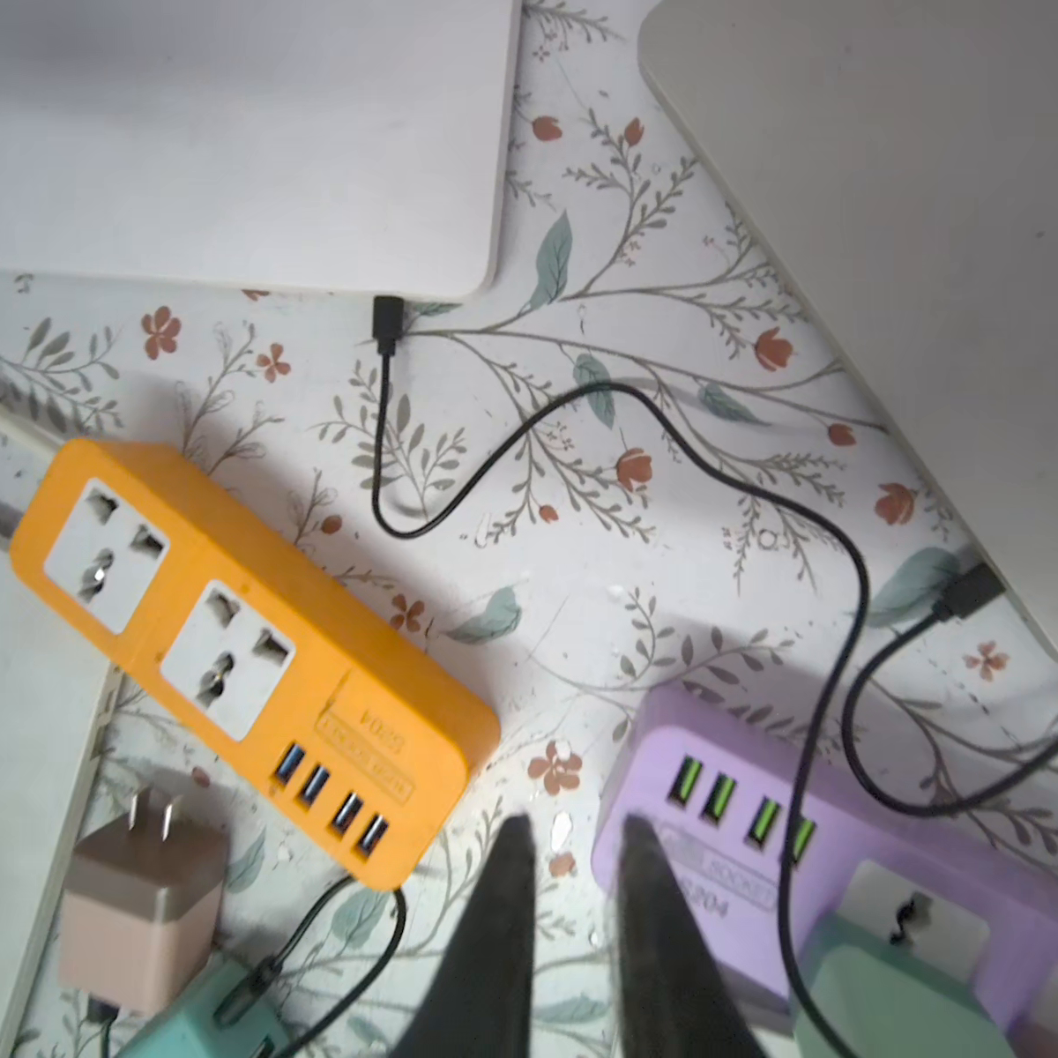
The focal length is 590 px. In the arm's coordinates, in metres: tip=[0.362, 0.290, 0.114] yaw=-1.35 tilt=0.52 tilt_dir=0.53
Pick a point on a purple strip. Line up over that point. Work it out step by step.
Purple strip: pixel (882, 853)
Where the gripper would land: (630, 699)
Offset right in the image ≈ 0.067 m
Offset up in the image ≈ -0.026 m
Image right, in the arm's axes = (cos(yaw), sin(yaw)) = (cos(-1.35), sin(-1.35)) = (0.219, -0.976)
Image up, in the arm's axes = (-sin(yaw), cos(yaw)) = (0.976, 0.219)
Move = offset right * image right + offset up * image up = 0.067 * (0.219, -0.976) + (-0.026) * (0.976, 0.219) = (-0.011, -0.071) m
New position = tip + move = (0.362, 0.290) + (-0.011, -0.071) = (0.351, 0.219) m
Length of the move = sqrt((-0.011)^2 + (-0.071)^2) = 0.072 m
Lined up to begin with (within 0.02 m)? 0.072 >= 0.02, so no
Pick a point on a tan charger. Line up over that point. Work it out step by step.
Tan charger: pixel (139, 915)
Where the gripper would land: (630, 699)
Offset right in the image ≈ -0.153 m
Offset up in the image ≈ -0.065 m
Image right, in the arm's axes = (cos(yaw), sin(yaw)) = (cos(-1.35), sin(-1.35)) = (0.219, -0.976)
Image up, in the arm's axes = (-sin(yaw), cos(yaw)) = (0.976, 0.219)
Move = offset right * image right + offset up * image up = -0.153 * (0.219, -0.976) + (-0.065) * (0.976, 0.219) = (-0.097, 0.135) m
New position = tip + move = (0.362, 0.290) + (-0.097, 0.135) = (0.265, 0.425) m
Length of the move = sqrt((-0.097)^2 + 0.135^2) = 0.166 m
Lined up to begin with (within 0.02 m)? 0.166 >= 0.02, so no
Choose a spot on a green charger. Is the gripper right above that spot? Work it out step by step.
Green charger: pixel (890, 998)
Where the gripper would land: (630, 699)
Offset right in the image ≈ 0.062 m
Offset up in the image ≈ -0.046 m
Image right, in the arm's axes = (cos(yaw), sin(yaw)) = (cos(-1.35), sin(-1.35)) = (0.219, -0.976)
Image up, in the arm's axes = (-sin(yaw), cos(yaw)) = (0.976, 0.219)
Move = offset right * image right + offset up * image up = 0.062 * (0.219, -0.976) + (-0.046) * (0.976, 0.219) = (-0.031, -0.071) m
New position = tip + move = (0.362, 0.290) + (-0.031, -0.071) = (0.331, 0.219) m
Length of the move = sqrt((-0.031)^2 + (-0.071)^2) = 0.077 m
Lined up (within 0.02 m)? 0.077 >= 0.02, so no
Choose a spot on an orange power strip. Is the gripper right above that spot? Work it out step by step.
Orange power strip: pixel (251, 659)
Where the gripper would land: (630, 699)
Offset right in the image ≈ -0.109 m
Offset up in the image ≈ 0.013 m
Image right, in the arm's axes = (cos(yaw), sin(yaw)) = (cos(-1.35), sin(-1.35)) = (0.219, -0.976)
Image up, in the arm's axes = (-sin(yaw), cos(yaw)) = (0.976, 0.219)
Move = offset right * image right + offset up * image up = -0.109 * (0.219, -0.976) + 0.013 * (0.976, 0.219) = (-0.011, 0.109) m
New position = tip + move = (0.362, 0.290) + (-0.011, 0.109) = (0.351, 0.399) m
Length of the move = sqrt((-0.011)^2 + 0.109^2) = 0.110 m
Lined up (within 0.02 m)? 0.110 >= 0.02, so no
